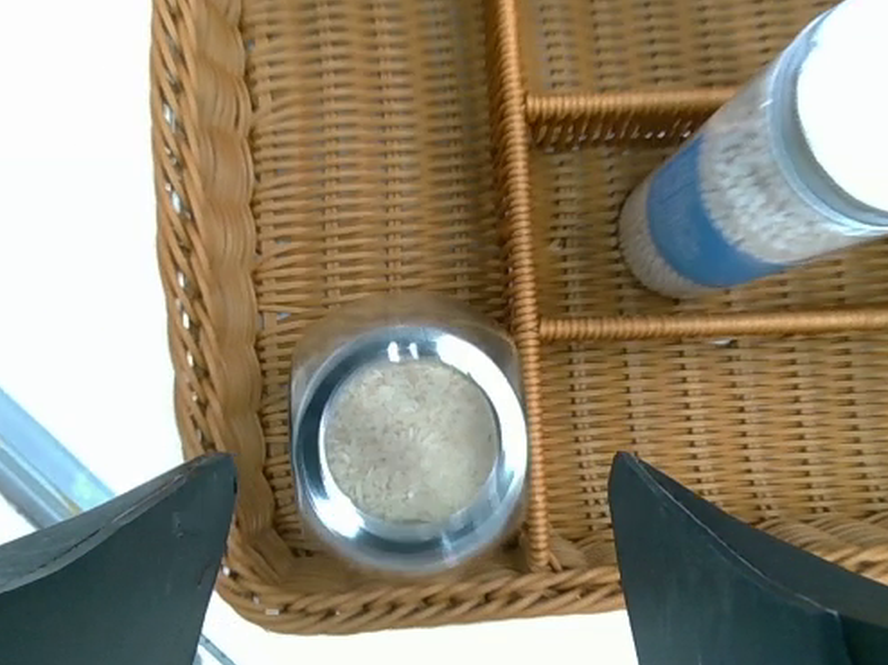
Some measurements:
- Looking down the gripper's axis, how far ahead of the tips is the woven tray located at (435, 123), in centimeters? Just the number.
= 20.7
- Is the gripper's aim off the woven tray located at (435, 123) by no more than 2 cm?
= nope
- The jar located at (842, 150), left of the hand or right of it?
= right
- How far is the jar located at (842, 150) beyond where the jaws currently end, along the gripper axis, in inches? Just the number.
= 2.8
